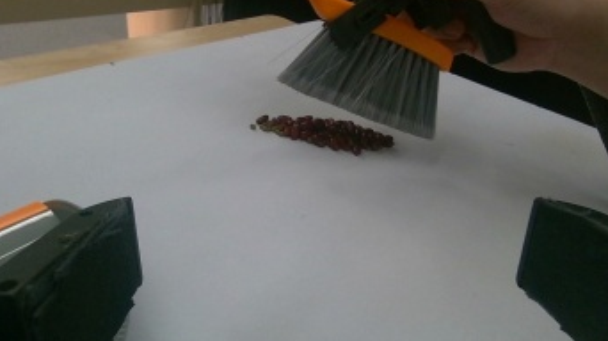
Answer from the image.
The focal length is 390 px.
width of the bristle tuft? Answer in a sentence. Side to side, the width of the bristle tuft is about 6.1 centimetres.
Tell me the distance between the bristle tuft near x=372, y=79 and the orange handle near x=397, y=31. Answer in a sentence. From the bristle tuft near x=372, y=79 to the orange handle near x=397, y=31 it is 3.9 centimetres.
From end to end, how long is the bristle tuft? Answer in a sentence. The length of the bristle tuft is about 11.9 centimetres.
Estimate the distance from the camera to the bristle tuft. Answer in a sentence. The estimated depth of the bristle tuft from the camera is 30.8 centimetres.
